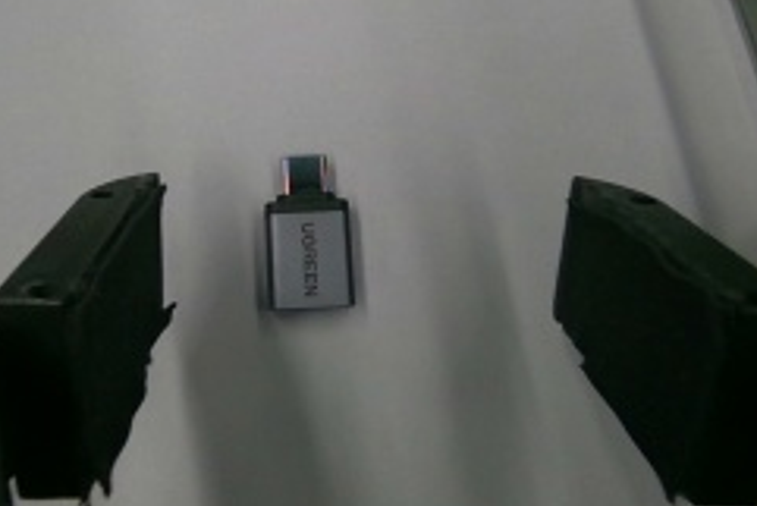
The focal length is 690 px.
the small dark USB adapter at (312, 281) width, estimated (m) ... 0.014
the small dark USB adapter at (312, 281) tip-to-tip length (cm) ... 2.6
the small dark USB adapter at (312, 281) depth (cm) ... 11.3
